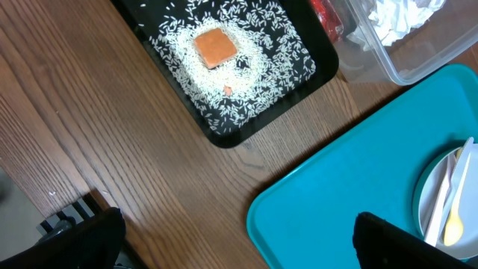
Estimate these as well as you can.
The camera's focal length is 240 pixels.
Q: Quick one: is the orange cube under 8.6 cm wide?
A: Yes
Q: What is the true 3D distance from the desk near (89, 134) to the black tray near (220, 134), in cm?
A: 16.0 cm
